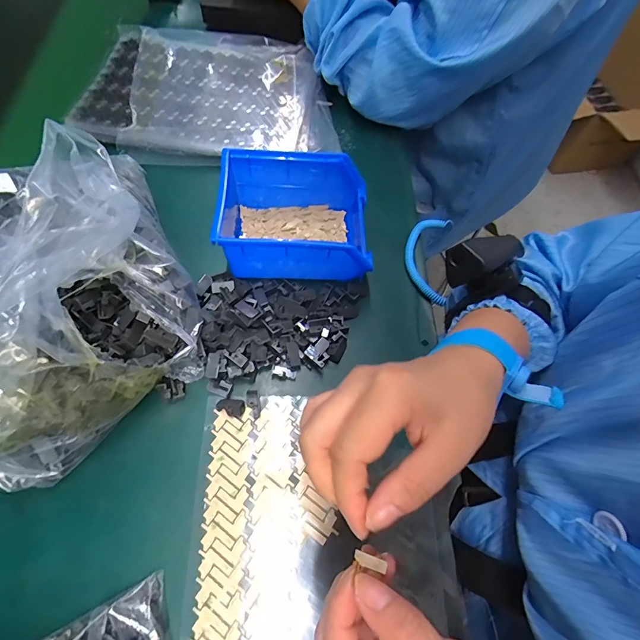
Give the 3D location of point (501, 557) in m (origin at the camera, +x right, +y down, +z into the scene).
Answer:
(0.151, 0.198, 0.310)

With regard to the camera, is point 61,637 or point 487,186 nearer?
point 61,637

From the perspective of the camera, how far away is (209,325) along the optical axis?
317 mm

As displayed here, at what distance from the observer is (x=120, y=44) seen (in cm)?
48.0

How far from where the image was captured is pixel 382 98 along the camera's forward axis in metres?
0.434

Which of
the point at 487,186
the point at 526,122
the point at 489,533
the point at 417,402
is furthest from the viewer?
the point at 487,186

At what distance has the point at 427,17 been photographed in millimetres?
375

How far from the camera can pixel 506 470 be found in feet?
1.106

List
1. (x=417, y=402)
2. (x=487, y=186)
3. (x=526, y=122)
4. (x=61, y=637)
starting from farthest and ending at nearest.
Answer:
(x=487, y=186) > (x=526, y=122) > (x=61, y=637) > (x=417, y=402)

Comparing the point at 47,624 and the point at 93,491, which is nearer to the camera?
the point at 47,624

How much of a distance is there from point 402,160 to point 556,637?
468 mm

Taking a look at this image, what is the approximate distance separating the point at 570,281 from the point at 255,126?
0.365 meters

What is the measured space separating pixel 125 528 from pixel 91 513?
0.093 ft

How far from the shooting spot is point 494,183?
0.653 metres

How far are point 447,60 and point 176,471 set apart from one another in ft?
1.483

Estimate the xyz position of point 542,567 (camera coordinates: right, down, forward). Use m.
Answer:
(0.148, 0.164, 0.246)

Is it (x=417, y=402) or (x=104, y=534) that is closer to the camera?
(x=417, y=402)

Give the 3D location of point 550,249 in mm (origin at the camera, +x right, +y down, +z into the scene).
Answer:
(183, -56, 295)

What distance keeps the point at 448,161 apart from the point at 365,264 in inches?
14.72

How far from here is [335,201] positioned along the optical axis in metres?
0.399

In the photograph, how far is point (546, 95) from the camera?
0.568m

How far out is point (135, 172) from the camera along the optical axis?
1.213 ft
